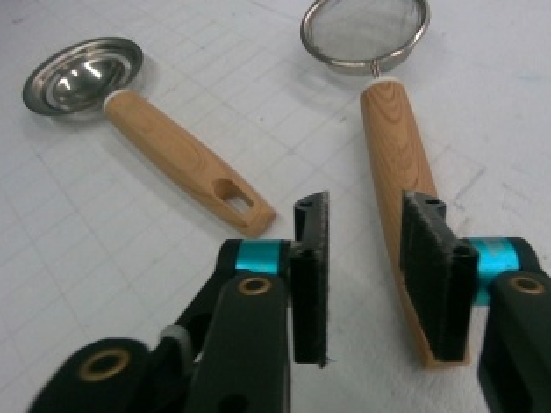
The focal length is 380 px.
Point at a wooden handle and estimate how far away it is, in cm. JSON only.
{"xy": [179, 155], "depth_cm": 17.5}
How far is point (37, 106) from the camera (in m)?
0.220
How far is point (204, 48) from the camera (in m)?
0.252
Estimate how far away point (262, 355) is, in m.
0.054
